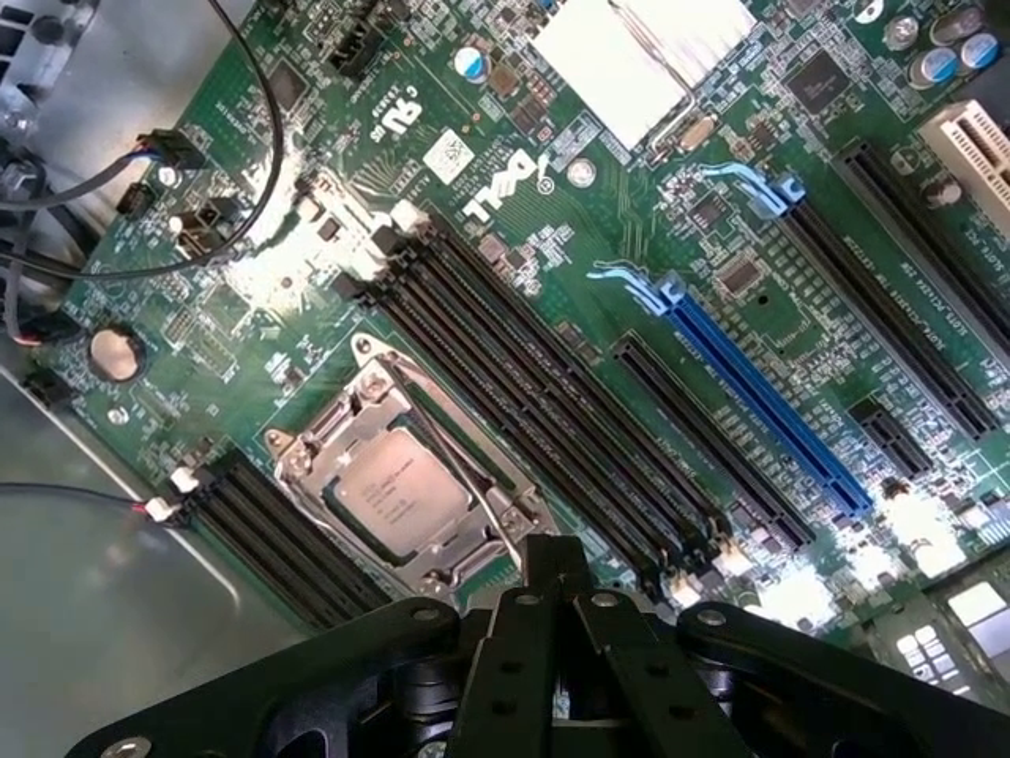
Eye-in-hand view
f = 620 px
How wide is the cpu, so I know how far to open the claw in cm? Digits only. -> 4.2
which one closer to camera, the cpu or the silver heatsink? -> silver heatsink
